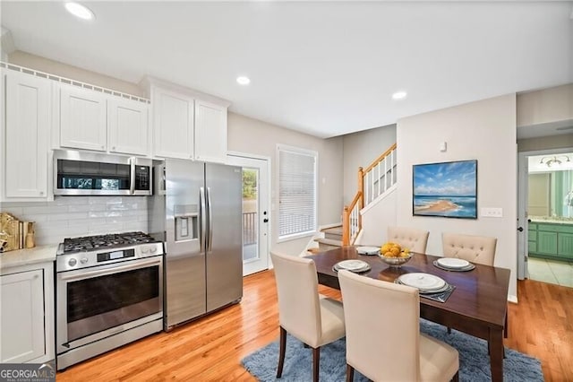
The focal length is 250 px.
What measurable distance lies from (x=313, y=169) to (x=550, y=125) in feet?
11.9

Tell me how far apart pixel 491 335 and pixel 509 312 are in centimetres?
242

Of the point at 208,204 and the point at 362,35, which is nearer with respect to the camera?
the point at 362,35

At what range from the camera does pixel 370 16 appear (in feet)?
5.98

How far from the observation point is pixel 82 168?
2.34 m

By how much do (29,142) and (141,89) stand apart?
1248 mm

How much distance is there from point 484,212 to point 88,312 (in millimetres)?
4569

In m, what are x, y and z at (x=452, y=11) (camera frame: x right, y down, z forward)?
(1.16, -1.25, 1.77)

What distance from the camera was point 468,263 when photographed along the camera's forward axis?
2227mm

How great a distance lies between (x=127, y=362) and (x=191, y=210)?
4.65 feet

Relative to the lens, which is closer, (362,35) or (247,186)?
(362,35)

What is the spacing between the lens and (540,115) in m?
3.15

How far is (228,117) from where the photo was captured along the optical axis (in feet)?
12.9

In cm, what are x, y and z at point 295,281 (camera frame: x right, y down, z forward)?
(6, 63, 178)

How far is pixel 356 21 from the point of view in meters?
1.87

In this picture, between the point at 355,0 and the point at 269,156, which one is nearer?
the point at 355,0

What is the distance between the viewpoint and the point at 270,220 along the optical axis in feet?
15.0

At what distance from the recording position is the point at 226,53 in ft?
7.59

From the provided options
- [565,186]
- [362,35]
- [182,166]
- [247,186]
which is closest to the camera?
[362,35]

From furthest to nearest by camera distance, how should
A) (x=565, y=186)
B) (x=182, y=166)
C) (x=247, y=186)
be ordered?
(x=565, y=186), (x=247, y=186), (x=182, y=166)

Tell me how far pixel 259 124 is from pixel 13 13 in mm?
2972

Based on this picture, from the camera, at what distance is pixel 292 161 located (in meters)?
5.04

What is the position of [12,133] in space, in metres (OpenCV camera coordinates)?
(-2.23, -0.47, 2.06)
